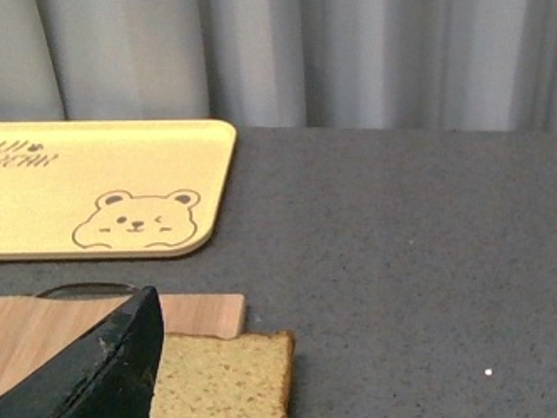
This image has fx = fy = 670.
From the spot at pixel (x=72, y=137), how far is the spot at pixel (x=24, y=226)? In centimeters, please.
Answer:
I get 16.5cm.
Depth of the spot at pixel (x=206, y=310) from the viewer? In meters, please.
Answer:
I'd say 0.499m.
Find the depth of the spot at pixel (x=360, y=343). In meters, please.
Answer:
Roughly 0.481m.
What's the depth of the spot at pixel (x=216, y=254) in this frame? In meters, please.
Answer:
That's 0.582m.
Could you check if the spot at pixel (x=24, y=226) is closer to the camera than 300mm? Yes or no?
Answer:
no
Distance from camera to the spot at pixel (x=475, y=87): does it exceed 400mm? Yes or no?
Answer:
yes
